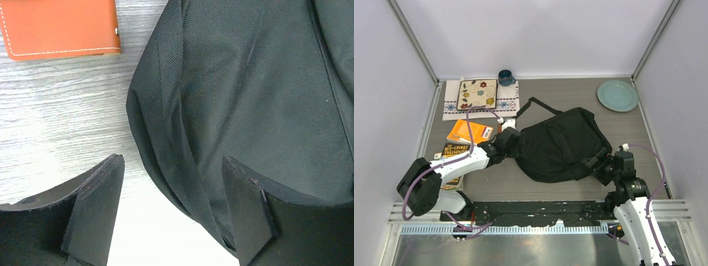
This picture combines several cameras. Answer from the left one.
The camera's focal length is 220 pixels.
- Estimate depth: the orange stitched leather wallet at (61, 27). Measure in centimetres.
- 16 cm
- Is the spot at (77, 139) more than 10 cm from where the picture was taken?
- yep
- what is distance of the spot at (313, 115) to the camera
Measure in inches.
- 9 in
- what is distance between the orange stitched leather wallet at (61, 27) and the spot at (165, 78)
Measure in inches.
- 3 in
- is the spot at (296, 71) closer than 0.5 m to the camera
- yep
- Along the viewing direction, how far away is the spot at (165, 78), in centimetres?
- 15 cm
